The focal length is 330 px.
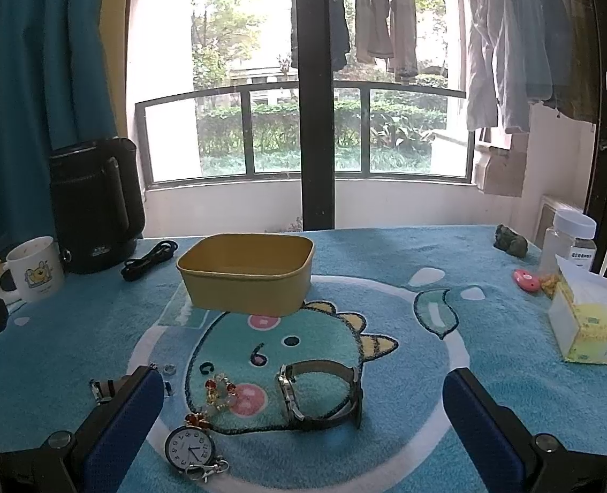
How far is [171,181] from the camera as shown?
211.6 cm

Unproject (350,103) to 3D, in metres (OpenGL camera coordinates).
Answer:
(0.284, 0.883, -1.882)

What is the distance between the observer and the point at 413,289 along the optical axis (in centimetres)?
39.8

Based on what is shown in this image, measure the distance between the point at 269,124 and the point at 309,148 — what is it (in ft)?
4.73

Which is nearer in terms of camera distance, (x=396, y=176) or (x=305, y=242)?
(x=305, y=242)

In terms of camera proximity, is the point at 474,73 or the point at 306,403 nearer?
the point at 306,403

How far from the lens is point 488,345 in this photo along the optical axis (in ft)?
0.94

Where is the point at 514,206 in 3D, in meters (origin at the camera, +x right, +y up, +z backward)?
(1.449, 0.305, -1.927)

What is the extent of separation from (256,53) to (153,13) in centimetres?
83.1

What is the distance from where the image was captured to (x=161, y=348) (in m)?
0.32

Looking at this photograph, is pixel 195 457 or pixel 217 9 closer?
pixel 195 457

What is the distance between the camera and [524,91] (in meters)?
0.94

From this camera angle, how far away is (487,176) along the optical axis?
6.108 ft

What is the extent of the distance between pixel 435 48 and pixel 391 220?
120.2 cm

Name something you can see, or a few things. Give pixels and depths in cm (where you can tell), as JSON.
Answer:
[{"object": "jar", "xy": [569, 244], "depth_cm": 31.4}, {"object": "blue pocket watch", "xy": [190, 448], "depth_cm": 20.0}, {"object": "yellow box", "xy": [247, 272]}, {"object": "tissue box", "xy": [599, 327]}, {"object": "red-and-gold bracelet", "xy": [220, 389]}]

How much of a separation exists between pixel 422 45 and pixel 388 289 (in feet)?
6.55

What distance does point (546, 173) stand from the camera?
1.79 m

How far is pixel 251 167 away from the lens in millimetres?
2075
